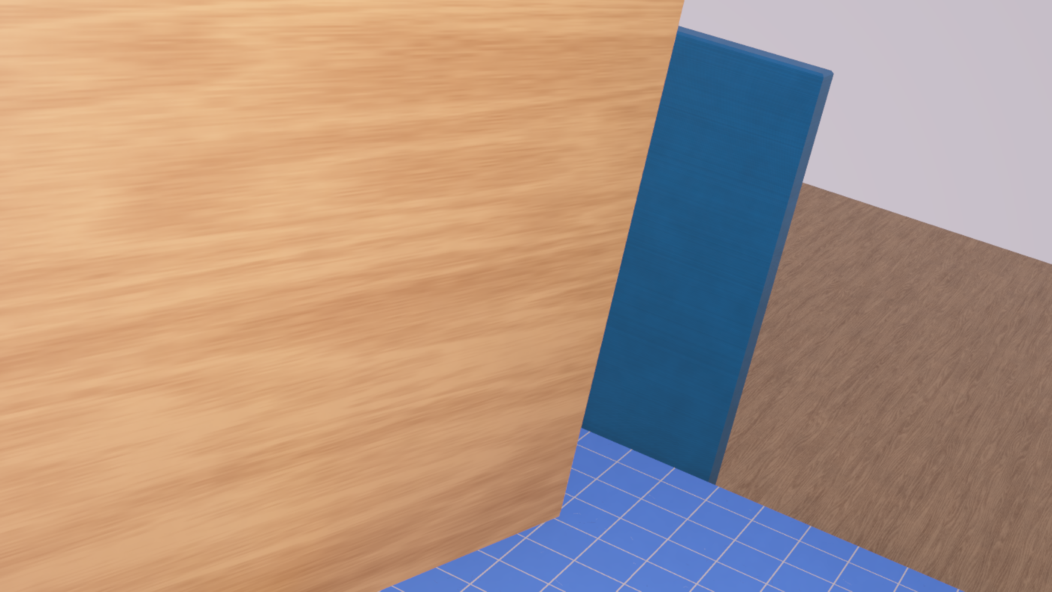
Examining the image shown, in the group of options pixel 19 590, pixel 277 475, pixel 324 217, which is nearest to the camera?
pixel 19 590

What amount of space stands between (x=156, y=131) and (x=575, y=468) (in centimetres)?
60.1

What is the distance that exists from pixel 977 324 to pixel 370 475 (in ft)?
12.060

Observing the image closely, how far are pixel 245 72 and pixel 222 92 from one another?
0.052 feet

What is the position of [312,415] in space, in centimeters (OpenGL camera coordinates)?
(-12.9, -7.2, -83.6)

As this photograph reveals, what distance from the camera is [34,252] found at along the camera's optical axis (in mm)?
647

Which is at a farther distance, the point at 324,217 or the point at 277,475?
the point at 277,475

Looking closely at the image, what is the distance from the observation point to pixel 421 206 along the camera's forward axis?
0.834 m

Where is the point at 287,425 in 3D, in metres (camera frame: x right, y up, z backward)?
(-0.142, -0.077, -0.824)

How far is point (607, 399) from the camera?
2285 millimetres

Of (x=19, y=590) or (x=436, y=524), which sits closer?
(x=19, y=590)

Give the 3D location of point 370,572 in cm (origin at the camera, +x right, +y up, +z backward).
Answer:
(-10.7, -18.9, -94.4)

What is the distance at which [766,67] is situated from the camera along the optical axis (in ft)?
6.637

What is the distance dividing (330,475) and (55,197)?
0.293 meters

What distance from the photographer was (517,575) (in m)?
1.012

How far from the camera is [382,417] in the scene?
887 mm

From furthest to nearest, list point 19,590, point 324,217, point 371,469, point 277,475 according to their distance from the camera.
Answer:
point 371,469
point 277,475
point 324,217
point 19,590

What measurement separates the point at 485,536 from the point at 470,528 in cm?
2.5

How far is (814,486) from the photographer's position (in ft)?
9.951

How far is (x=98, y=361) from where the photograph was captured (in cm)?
70.0

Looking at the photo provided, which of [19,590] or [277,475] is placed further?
[277,475]

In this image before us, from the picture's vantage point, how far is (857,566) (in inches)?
44.26

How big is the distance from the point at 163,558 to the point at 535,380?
0.313 m
